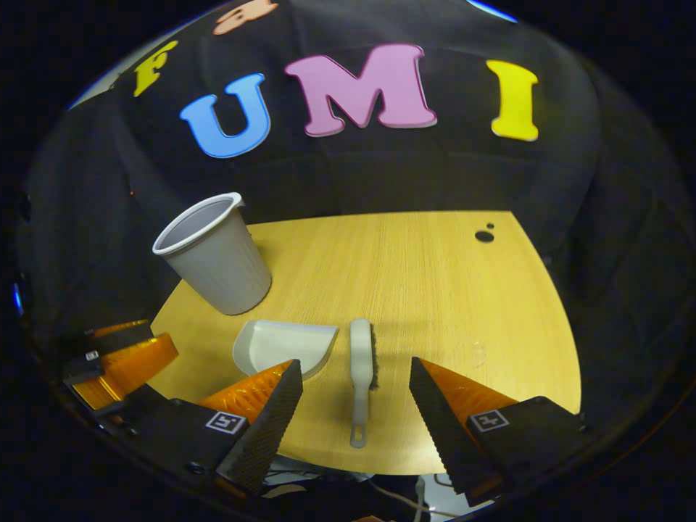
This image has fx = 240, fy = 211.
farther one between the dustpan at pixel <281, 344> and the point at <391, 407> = dustpan at pixel <281, 344>
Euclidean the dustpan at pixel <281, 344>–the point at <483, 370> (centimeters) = 32.3
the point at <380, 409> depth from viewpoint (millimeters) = 250
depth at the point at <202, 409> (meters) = 0.062
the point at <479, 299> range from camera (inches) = 14.2
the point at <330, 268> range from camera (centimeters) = 48.6
